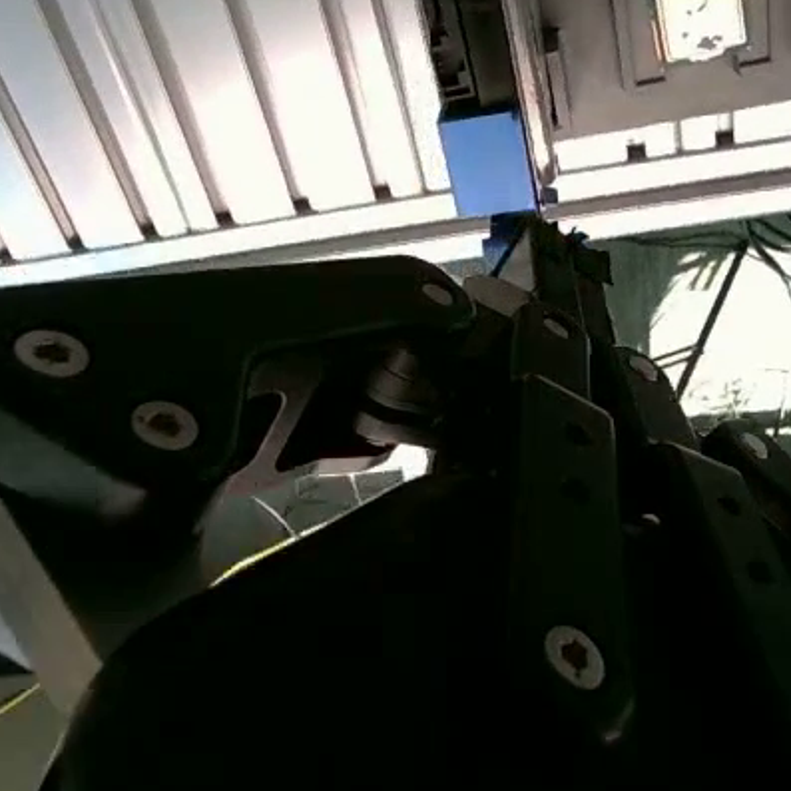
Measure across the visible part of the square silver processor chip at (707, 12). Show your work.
True span ≈ 3.4 cm
Edge pixels: (655, 19), (742, 8)
Span in pixels = √((742 - 655)² + (19 - 8)²) = 88 px
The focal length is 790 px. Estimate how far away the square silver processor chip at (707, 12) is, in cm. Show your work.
Depth = focal length · true span / span in pixels = 790 · 3.4 / 88 = 30.5 cm
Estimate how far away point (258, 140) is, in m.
0.359
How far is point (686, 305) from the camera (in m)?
1.336
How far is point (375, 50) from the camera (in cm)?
33.7
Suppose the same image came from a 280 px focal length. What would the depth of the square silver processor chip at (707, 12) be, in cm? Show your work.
Depth = focal length · true span / span in pixels = 280 · 3.4 / 88 = 10.8 cm
